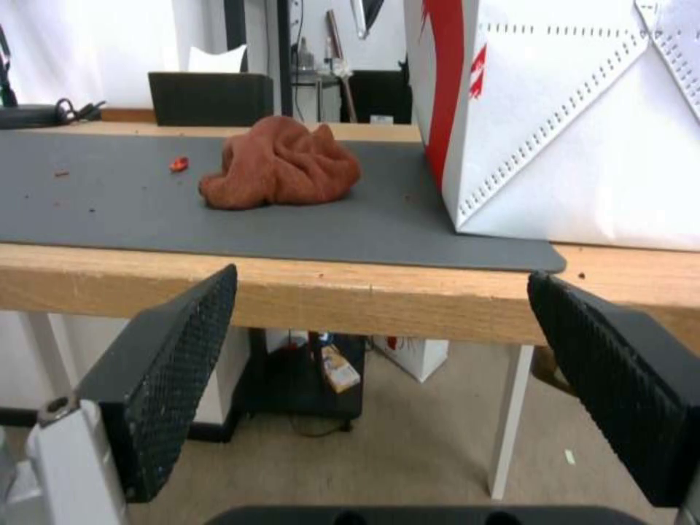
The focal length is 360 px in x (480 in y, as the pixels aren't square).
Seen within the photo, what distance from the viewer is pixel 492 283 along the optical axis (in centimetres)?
19.5

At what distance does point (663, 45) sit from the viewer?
0.204m

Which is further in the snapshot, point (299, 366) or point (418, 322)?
point (299, 366)

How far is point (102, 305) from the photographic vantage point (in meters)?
0.206

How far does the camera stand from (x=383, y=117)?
2625 millimetres

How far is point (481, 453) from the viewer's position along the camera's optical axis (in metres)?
1.134

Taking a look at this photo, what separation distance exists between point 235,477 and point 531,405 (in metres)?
1.046

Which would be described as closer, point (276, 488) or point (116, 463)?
point (116, 463)

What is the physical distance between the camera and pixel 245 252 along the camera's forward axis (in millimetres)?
219

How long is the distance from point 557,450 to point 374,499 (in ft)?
2.047

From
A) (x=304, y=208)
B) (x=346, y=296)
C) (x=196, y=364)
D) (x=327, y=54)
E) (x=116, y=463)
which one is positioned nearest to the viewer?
(x=116, y=463)

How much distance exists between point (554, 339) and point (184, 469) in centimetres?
122.6

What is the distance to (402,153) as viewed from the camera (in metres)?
0.480

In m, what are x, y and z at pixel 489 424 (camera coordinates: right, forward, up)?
(0.479, 1.225, -0.418)

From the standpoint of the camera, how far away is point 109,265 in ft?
0.676

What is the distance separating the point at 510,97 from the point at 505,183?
40 millimetres

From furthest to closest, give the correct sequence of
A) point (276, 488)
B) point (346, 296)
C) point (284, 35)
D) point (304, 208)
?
point (284, 35)
point (276, 488)
point (304, 208)
point (346, 296)

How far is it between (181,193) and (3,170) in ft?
0.756

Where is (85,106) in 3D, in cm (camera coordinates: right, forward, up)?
(-58.0, 76.8, 25.8)

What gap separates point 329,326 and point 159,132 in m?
0.604

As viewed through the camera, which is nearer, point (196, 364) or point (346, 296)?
point (196, 364)

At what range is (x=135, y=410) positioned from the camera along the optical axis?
0.069 meters

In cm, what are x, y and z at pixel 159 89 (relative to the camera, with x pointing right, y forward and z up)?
(-38.6, 70.8, 26.4)
